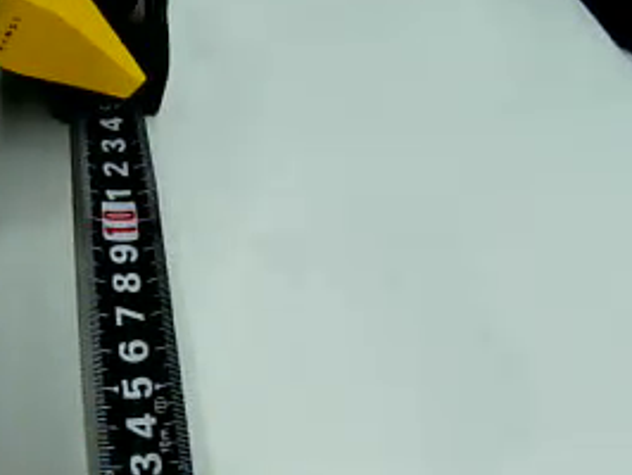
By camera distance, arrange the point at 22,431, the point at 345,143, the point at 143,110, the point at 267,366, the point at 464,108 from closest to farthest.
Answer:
the point at 22,431, the point at 267,366, the point at 143,110, the point at 345,143, the point at 464,108

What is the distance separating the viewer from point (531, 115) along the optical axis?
0.24 m

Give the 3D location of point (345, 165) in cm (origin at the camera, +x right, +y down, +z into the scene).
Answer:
(1.2, -2.6, 18.5)

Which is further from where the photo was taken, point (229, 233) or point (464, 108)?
point (464, 108)

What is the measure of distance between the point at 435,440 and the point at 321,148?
0.353ft

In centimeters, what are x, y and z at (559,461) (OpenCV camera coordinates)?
(9.6, 7.5, 15.8)

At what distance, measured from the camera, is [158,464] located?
10.2cm

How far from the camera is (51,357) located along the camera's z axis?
4.88 inches

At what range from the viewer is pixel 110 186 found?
0.14 metres

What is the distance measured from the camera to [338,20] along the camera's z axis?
22.8 centimetres

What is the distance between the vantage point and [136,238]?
0.13 metres

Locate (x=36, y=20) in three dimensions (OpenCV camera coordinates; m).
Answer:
(-0.071, -0.063, 0.114)

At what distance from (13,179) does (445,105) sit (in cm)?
18.0

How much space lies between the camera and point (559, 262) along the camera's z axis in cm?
19.8

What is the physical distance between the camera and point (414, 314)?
6.45 inches

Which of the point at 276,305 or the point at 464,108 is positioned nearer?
the point at 276,305

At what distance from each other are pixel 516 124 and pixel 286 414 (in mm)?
178

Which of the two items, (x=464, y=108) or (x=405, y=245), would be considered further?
(x=464, y=108)

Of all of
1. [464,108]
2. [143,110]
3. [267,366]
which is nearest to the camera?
[267,366]

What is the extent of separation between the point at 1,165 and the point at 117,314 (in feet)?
0.26

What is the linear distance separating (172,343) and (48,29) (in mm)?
93

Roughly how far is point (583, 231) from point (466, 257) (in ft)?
0.26

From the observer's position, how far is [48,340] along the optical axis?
126 millimetres
